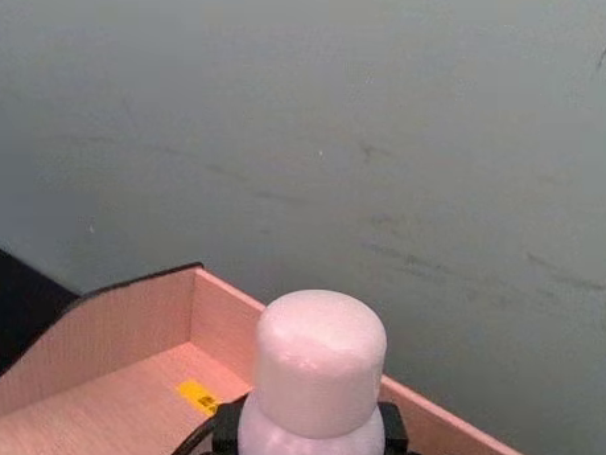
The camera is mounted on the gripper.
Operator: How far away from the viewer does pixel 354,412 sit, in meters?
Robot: roughly 0.125 m
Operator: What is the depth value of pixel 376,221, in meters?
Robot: roughly 0.329 m
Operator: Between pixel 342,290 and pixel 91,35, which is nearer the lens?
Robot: pixel 342,290
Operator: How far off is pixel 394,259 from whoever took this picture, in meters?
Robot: roughly 0.329 m
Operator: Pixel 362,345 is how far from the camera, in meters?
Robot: roughly 0.123 m
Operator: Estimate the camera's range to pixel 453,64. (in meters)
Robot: roughly 0.284 m
